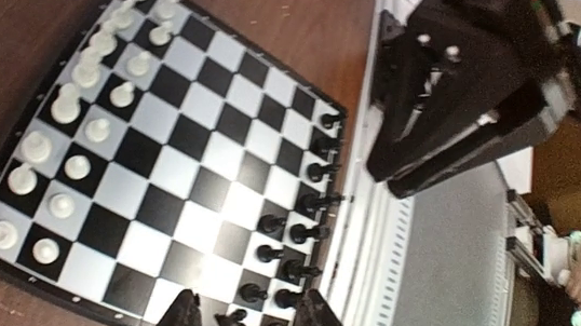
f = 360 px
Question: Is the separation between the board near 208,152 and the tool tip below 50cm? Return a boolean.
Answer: True

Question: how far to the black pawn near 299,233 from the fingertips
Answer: The fingertips are 21.9cm from the black pawn near 299,233.

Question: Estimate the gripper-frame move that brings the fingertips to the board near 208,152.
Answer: The TCP reaches the board near 208,152 after a tool-frame translation of 3.4cm to the left, 5.9cm down and 19.0cm forward.

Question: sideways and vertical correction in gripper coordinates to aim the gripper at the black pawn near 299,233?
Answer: The sideways and vertical offset from the gripper's axis to the black pawn near 299,233 is 4.3cm to the right and 12.9cm down.

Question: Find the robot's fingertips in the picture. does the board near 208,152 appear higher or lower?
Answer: The board near 208,152 is higher in the picture.

